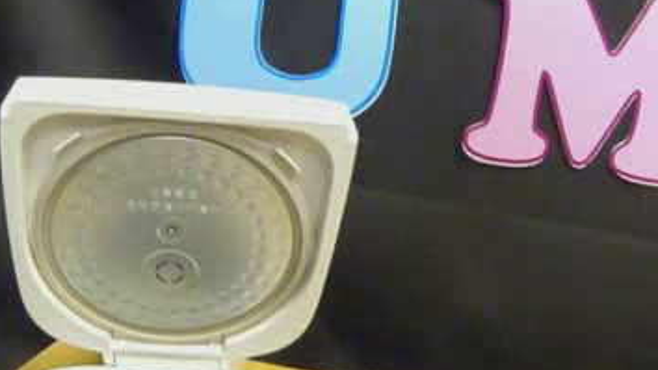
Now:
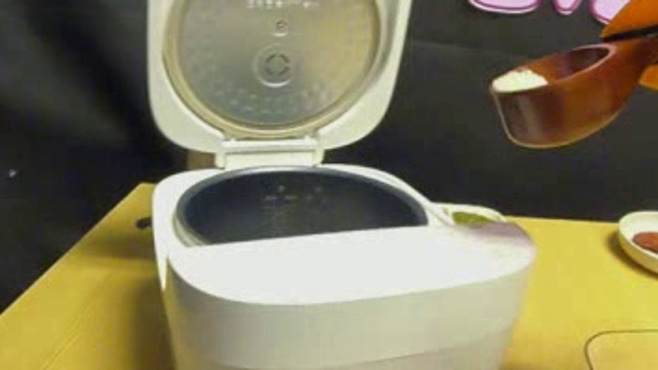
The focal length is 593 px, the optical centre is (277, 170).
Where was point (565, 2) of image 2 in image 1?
[580, 154]
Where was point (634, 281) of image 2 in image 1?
out of view
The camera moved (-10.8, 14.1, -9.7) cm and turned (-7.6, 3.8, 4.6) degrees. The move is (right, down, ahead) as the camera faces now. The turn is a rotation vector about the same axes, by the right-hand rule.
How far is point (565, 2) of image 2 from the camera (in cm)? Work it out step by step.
Same point in image 1: (580, 154)
Lens distortion: too large to triangulate
Depth by eye ~ 80.6 cm
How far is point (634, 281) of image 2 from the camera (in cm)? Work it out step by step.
Same point in image 1: out of view, so can't triangulate
Depth by eye ~ 64.0 cm
